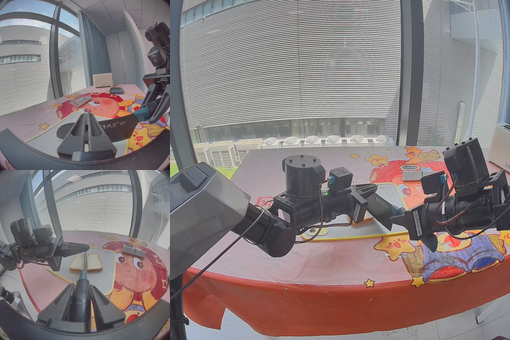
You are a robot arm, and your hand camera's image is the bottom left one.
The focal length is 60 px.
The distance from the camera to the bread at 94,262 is 7.5 in.
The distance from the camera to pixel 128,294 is 4.3 in.
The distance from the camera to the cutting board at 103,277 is 6.2 in.
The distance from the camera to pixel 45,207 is 38.3 in.
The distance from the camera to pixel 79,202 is 27.7 in.
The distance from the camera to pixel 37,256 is 4.6 in.
